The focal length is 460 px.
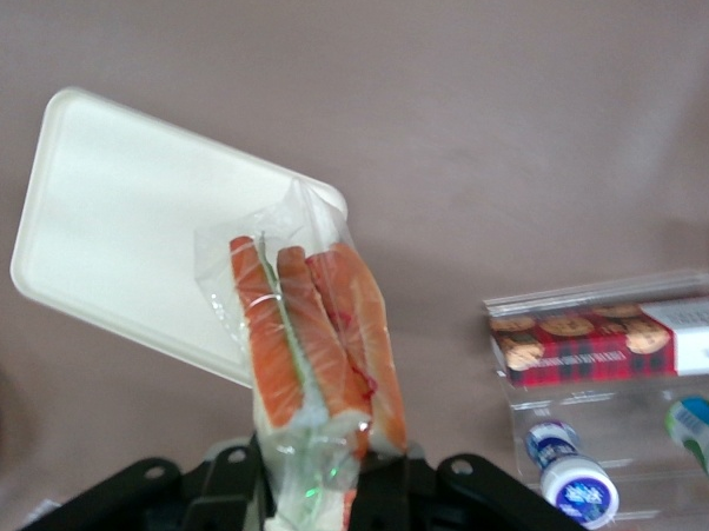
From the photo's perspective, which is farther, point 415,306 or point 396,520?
point 415,306

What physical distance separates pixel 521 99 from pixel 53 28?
1.794 ft

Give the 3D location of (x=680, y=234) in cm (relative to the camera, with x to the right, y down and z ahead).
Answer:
(35.4, -3.3, 48.9)

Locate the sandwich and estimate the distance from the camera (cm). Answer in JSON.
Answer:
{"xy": [316, 336], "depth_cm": 13.5}

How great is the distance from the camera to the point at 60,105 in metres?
0.541

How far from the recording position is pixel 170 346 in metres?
0.574

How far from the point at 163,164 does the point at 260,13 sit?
0.206 metres

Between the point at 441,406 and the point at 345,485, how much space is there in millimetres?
458

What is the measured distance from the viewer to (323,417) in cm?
11.7

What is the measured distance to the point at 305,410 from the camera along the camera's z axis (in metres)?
0.119

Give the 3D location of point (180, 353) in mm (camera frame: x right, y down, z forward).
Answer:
(-220, 112, 574)

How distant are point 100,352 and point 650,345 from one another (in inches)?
24.57

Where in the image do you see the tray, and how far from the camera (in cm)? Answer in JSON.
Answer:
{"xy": [125, 213], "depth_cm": 55.3}

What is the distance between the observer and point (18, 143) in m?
0.555

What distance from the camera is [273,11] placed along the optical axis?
1.630ft

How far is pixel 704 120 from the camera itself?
46.9 cm

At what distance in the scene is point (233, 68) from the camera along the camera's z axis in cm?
51.2

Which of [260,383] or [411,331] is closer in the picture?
[260,383]

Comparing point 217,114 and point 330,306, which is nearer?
point 330,306
